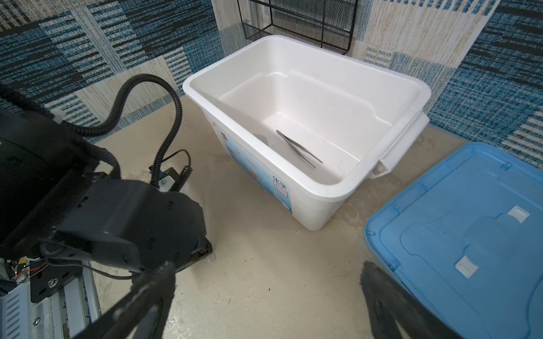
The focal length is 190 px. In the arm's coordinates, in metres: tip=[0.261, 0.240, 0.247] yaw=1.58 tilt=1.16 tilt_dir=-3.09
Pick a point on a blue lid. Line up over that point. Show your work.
Blue lid: at (455, 236)
Where the gripper would land: (282, 315)
Error right in the image ≈ 0.280 m
Error up in the image ≈ 0.090 m
Image right, in the arm's axes = (cos(yaw), sin(yaw)) = (cos(1.58), sin(1.58)) = (-0.009, 1.000)
Image up, in the arm's axes = (-sin(yaw), cos(yaw)) = (-1.000, -0.009)
Move = error right × image right + error up × image up = 0.280 × (-0.009, 1.000) + 0.090 × (-1.000, -0.009) = (-0.093, 0.279) m
Target = tip + move = (0.261, 0.240) + (-0.093, 0.279) = (0.168, 0.519) m
Length of the move = √((-0.093)² + 0.279²) = 0.294 m
Lined up already (within 0.02 m)? 0.294 ≥ 0.02, so no
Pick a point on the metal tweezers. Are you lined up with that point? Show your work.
Metal tweezers: at (289, 140)
Where the gripper would land: (282, 315)
Error right in the image ≈ 0.035 m
Error up in the image ≈ 0.317 m
Image right, in the arm's axes = (cos(yaw), sin(yaw)) = (cos(1.58), sin(1.58)) = (-0.009, 1.000)
Image up, in the arm's axes = (-sin(yaw), cos(yaw)) = (-1.000, -0.009)
Move = error right × image right + error up × image up = 0.035 × (-0.009, 1.000) + 0.317 × (-1.000, -0.009) = (-0.317, 0.032) m
Target = tip + move = (0.261, 0.240) + (-0.317, 0.032) = (-0.056, 0.272) m
Length of the move = √((-0.317)² + 0.032²) = 0.319 m
Lined up (within 0.02 m)? 0.319 ≥ 0.02, so no
